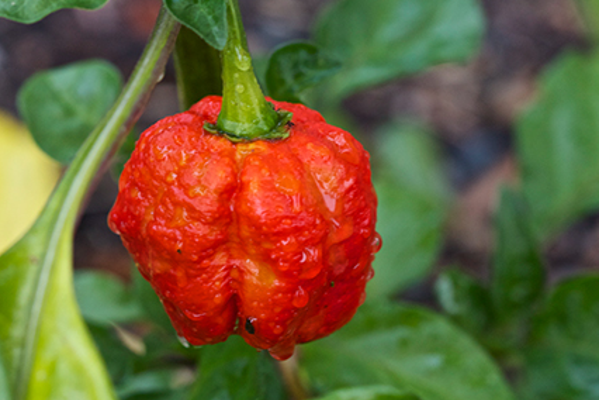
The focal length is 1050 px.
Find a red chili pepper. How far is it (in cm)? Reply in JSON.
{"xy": [249, 227], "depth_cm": 14.4}
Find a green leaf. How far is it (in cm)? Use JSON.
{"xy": [408, 207], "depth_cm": 26.7}
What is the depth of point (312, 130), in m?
0.150
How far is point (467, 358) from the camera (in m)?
0.202
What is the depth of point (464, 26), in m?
0.236
